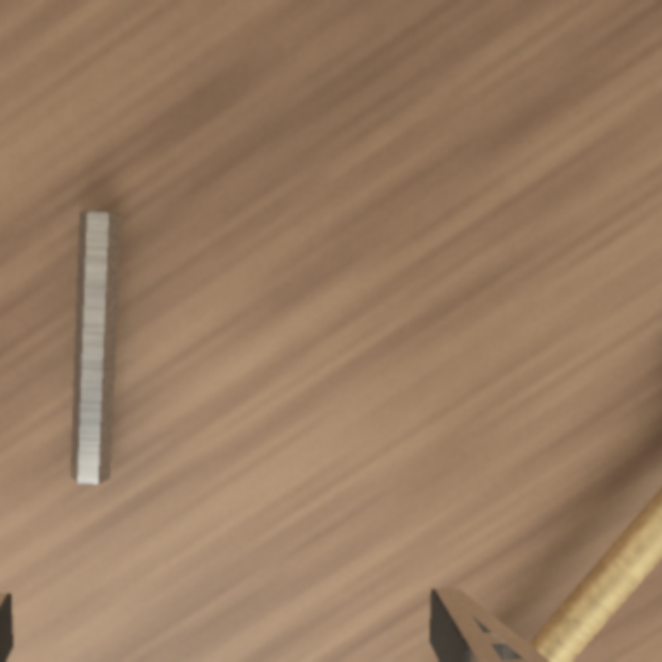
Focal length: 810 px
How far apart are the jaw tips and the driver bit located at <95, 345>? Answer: around 4.7 cm
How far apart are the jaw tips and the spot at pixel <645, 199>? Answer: around 9.8 cm
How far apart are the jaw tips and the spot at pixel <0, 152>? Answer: around 8.2 cm
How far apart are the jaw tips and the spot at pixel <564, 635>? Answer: around 6.0 cm
